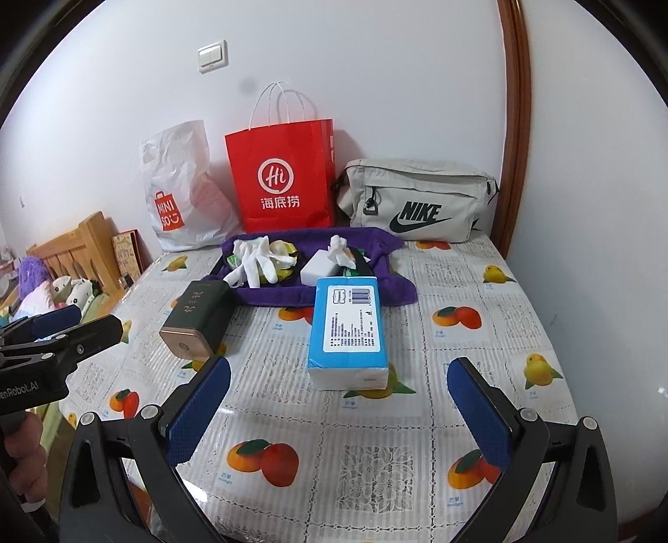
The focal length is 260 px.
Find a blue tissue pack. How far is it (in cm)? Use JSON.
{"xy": [348, 326], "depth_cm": 30.7}
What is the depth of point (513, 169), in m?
0.537
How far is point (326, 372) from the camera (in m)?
0.271
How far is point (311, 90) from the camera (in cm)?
50.4
